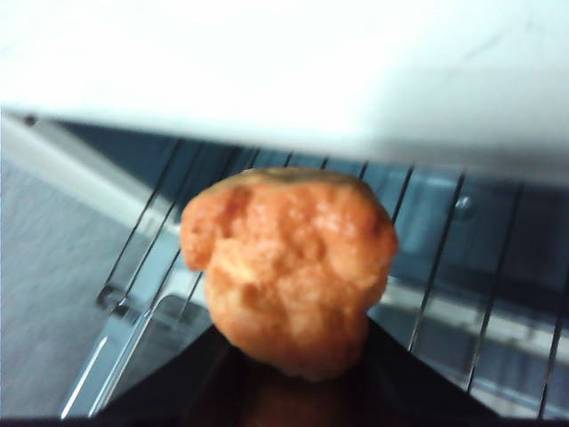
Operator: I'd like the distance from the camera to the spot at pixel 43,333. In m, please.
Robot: That's 0.356 metres.
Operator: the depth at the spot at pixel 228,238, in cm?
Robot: Depth: 8.3 centimetres.
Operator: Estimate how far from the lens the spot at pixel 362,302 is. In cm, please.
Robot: 8.2 centimetres from the camera.
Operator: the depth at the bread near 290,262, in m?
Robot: It's 0.079 metres away.
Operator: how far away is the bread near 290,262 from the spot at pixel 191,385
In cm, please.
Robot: It's about 2.9 centimetres.
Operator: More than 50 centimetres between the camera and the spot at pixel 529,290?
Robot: No.
